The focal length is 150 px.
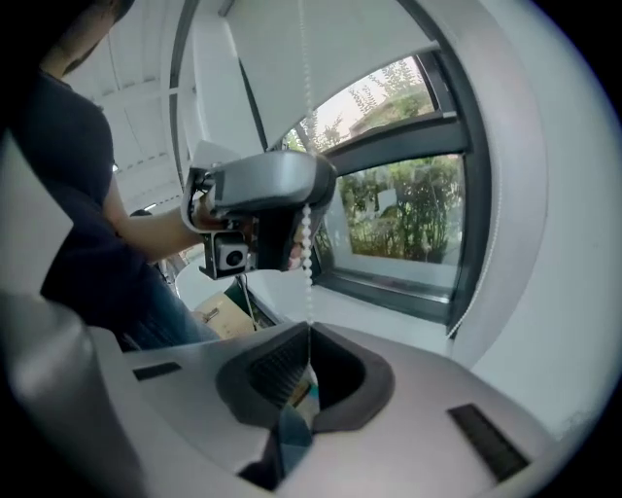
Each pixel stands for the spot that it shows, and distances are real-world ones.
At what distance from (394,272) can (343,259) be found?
0.338m

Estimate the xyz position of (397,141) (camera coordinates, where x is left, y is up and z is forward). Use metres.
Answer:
(-0.224, 0.292, 0.306)

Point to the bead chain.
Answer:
(308, 253)

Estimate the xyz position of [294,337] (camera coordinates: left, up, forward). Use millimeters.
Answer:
(12, -57, 88)

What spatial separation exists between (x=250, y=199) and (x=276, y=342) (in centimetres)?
8.0

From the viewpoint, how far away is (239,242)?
0.139 meters

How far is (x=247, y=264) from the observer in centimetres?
16.6

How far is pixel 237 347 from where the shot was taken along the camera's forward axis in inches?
2.53

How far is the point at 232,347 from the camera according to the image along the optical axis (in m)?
0.063

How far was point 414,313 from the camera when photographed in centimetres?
50.0

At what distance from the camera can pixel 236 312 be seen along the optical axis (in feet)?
2.513

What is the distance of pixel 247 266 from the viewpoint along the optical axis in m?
0.164

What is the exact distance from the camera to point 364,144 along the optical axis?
367mm

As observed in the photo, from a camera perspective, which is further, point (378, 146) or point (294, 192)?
point (378, 146)

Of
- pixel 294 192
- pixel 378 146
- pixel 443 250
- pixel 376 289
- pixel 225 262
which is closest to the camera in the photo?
pixel 294 192

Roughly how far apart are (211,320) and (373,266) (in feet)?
3.321

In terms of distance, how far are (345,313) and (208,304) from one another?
0.896 meters

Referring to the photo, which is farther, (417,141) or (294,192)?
(417,141)
